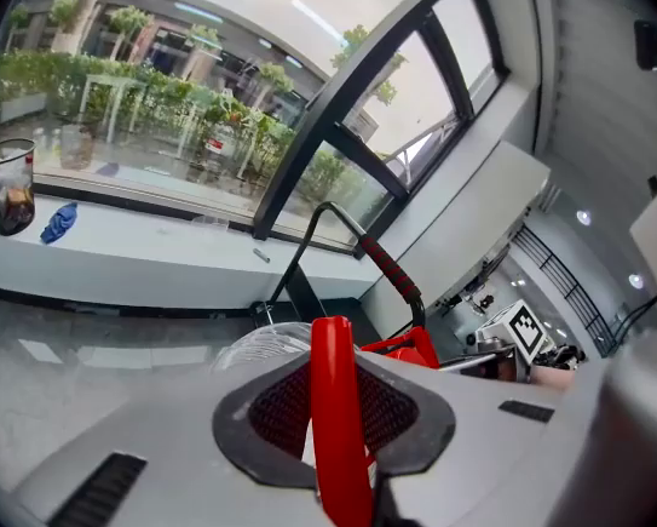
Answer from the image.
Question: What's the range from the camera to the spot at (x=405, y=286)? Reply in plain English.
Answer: Approximately 13.7 in.

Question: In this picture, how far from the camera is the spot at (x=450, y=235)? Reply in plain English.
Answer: Somewhere near 43.8 in.

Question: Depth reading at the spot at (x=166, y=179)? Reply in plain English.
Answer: Looks like 24.7 in.

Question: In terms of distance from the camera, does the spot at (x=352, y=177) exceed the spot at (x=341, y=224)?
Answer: no

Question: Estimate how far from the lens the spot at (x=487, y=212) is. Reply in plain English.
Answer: Close to 37.3 in.

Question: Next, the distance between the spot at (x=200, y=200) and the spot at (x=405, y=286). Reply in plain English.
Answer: That's roughly 37.4 in.

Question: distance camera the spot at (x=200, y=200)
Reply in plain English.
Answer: About 29.9 in from the camera.

